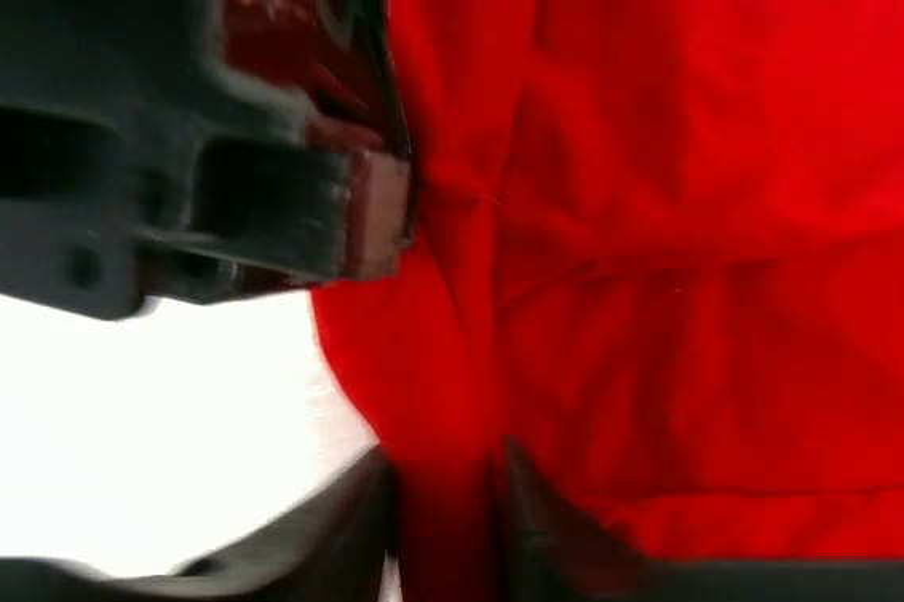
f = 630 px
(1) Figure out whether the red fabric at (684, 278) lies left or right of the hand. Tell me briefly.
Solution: Looks like right.
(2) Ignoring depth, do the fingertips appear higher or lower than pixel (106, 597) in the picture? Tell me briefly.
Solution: In the picture, the fingertips appear higher than pixel (106, 597).
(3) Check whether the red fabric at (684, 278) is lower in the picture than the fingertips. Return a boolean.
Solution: False.
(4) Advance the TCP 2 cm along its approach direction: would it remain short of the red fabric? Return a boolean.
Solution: True
